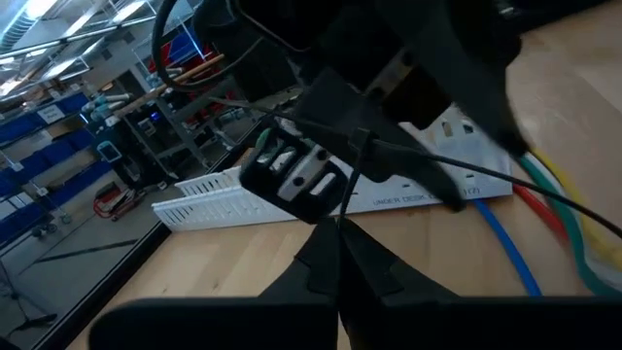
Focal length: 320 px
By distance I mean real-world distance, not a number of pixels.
Let me check the distance from pixel (235, 262) to pixel (55, 300).
Answer: Around 2.85 m
Let me check the distance from pixel (377, 250) to pixel (25, 261).
Answer: Around 4.67 m
Let me check the distance from pixel (133, 192) to pixel (276, 289).
Answer: Around 4.20 m
I want to know how far pixel (134, 61) is from the camera.
Answer: Around 4.56 m
Can you see whether pixel (235, 262) or pixel (133, 192) is farther from the camera?
Answer: Pixel (133, 192)
what is distance of pixel (25, 261) to the camera
Answer: Around 3.40 m
Which of pixel (55, 300) and pixel (276, 289) is at the front, depth-wise?
Answer: Pixel (276, 289)
